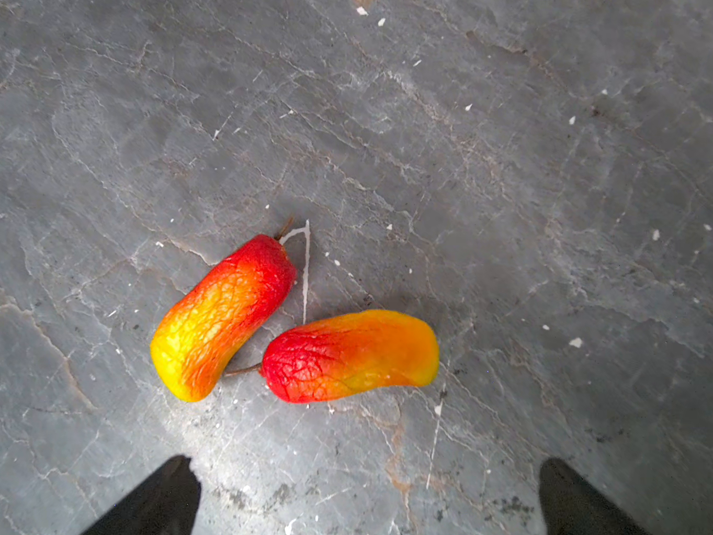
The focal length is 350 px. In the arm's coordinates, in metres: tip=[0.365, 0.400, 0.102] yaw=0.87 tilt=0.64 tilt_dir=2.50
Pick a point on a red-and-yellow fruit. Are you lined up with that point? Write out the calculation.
Red-and-yellow fruit: at (213, 321)
Spot straight below the gripper: (378, 406)
Error right in the image ≈ -0.073 m
Error up in the image ≈ 0.040 m
Image right, in the arm's axes = (cos(yaw), sin(yaw)) = (cos(0.87), sin(0.87)) = (0.645, 0.764)
Image up, in the arm's axes = (-sin(yaw), cos(yaw)) = (-0.764, 0.645)
Move = error right * image right + error up * image up = -0.073 * (0.645, 0.764) + 0.040 * (-0.764, 0.645) = (-0.078, -0.030) m
Goal = tip + move = (0.365, 0.400) + (-0.078, -0.030) = (0.287, 0.370) m
Length of the move = sqrt((-0.078)^2 + (-0.030)^2) = 0.084 m
Lined up (within 0.02 m)? 0.084 >= 0.02, so no
